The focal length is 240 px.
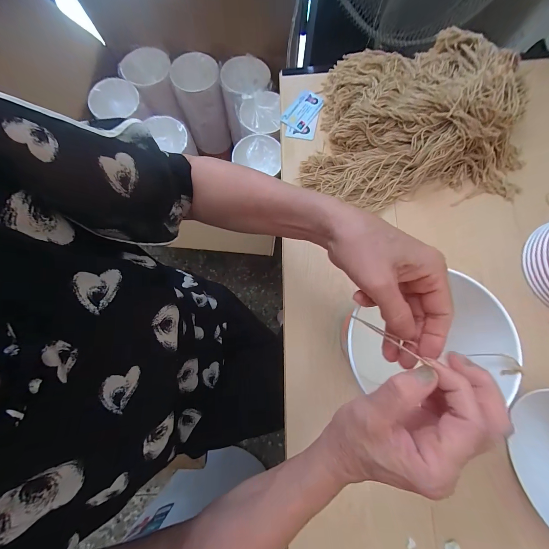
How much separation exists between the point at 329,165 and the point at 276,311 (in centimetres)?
79.3

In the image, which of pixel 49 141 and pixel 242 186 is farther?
pixel 242 186

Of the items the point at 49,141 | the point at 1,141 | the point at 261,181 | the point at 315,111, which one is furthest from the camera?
the point at 315,111

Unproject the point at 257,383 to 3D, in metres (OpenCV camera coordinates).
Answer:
(-0.036, 0.234, 0.510)

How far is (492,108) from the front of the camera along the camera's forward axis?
36.0cm

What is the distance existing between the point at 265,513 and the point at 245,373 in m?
0.296

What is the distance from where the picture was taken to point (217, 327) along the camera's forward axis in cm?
46.9

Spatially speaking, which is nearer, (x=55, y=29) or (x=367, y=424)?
(x=367, y=424)

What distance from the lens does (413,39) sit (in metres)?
0.618

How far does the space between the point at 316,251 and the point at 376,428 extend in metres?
0.256

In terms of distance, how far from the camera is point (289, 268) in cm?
40.1

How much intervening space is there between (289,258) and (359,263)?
0.689 ft

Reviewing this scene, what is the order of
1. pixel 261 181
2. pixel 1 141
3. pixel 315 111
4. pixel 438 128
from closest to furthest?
pixel 1 141
pixel 261 181
pixel 438 128
pixel 315 111

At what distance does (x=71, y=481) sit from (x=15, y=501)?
0.108 ft

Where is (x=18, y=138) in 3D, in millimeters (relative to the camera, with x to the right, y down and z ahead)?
(-182, -97, 170)

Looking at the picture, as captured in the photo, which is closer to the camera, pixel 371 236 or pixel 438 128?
pixel 371 236

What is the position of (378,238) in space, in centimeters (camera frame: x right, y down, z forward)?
(8.4, -2.9, 19.4)

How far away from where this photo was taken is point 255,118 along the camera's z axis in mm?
839

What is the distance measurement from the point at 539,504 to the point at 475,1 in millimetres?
828

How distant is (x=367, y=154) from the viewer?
420 mm

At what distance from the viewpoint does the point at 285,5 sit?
0.710 m

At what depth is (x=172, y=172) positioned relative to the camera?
28.6cm

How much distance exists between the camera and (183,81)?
830 millimetres
